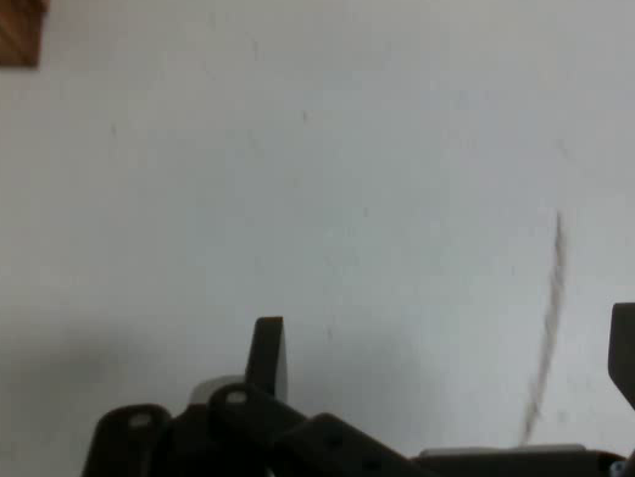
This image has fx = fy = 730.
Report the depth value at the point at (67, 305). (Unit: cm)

Somewhere near 31.0 cm.

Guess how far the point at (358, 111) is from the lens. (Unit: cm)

Roughly 32.8 cm.

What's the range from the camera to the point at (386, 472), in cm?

The depth is 10.3 cm.

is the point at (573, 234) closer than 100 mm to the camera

no

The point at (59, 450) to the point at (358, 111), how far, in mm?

Estimated: 190 mm.

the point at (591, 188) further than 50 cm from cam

no

